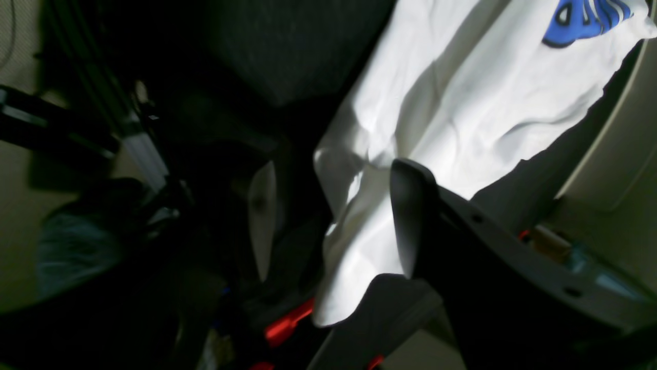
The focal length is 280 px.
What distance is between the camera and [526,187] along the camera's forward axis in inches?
18.35

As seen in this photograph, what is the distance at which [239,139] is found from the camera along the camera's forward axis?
112 millimetres

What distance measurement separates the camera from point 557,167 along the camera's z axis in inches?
20.85

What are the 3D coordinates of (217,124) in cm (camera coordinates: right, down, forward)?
(-4.2, -2.3, 10.5)

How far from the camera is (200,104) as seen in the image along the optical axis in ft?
0.323

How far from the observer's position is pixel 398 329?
1.465 feet

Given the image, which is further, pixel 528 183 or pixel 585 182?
pixel 585 182

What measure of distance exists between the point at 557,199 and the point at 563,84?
646mm

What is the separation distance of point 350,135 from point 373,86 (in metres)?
0.024

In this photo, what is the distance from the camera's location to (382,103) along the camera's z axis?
120mm

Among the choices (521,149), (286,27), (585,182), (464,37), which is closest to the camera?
(286,27)

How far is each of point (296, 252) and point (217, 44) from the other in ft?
0.402

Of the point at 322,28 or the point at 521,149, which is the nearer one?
the point at 322,28

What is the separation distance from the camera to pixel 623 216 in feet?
2.170

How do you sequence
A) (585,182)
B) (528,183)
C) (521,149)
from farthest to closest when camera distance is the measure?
(585,182) > (528,183) > (521,149)

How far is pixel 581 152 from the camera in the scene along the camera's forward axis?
24.19 inches

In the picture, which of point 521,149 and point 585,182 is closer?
point 521,149

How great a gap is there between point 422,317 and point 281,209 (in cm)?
46.1

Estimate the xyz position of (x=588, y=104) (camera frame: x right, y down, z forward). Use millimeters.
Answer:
(322, -101, 346)

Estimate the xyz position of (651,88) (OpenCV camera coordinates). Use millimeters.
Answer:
(677, -204, 578)

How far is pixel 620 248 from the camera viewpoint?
2.230 feet

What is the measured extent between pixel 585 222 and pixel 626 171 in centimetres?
15.6
